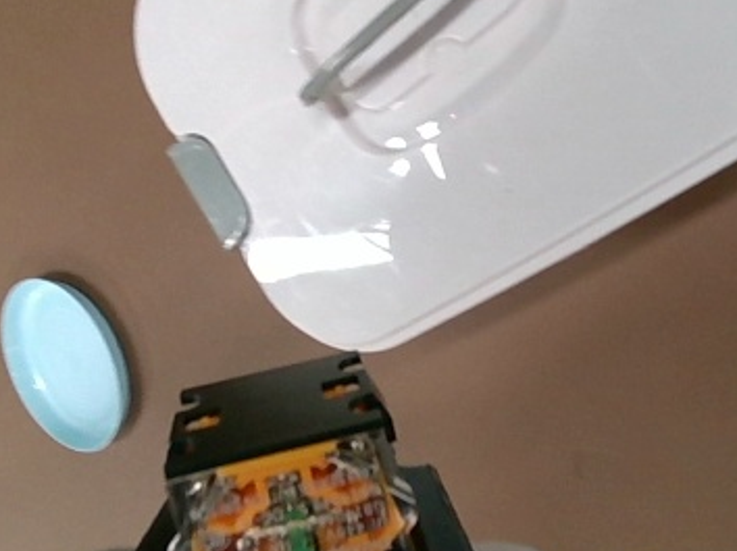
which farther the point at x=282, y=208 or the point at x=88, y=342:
The point at x=88, y=342.
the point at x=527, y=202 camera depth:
340 mm.
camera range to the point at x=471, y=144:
346 mm.
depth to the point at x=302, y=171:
399 mm.
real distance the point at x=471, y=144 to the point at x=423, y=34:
52 mm.
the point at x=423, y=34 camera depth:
341 mm.
